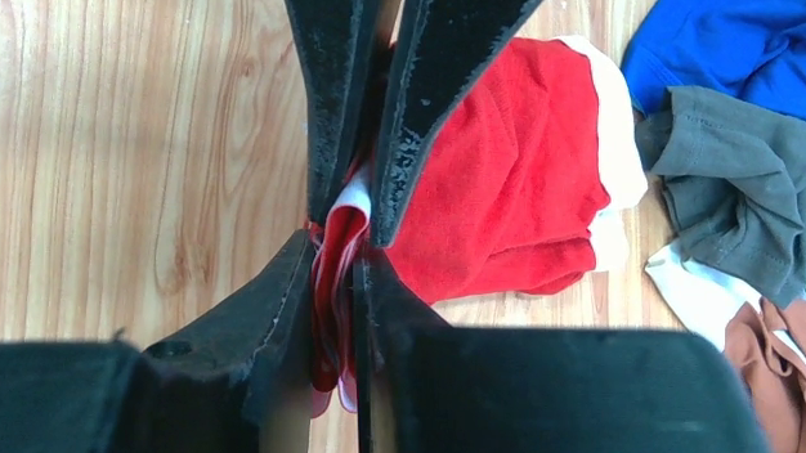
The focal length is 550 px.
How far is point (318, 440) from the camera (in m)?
0.190
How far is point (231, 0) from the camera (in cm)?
18.8
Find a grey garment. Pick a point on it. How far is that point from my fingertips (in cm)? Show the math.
Where the fingertips would meet: at (336, 246), depth ≈ 14.9 cm
Grey garment: at (740, 160), depth ≈ 26.7 cm
Forward = object depth - fingertip depth = 26.7 - 14.9 = 11.8 cm
Right of the fingertips ≈ 19.2 cm
Down from the fingertips ≈ -2.7 cm
Distance = sqrt(forward^2 + right^2 + down^2) = sqrt(11.8^2 + 19.2^2 + (-2.7)^2) = 22.7 cm
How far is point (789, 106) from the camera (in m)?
0.293
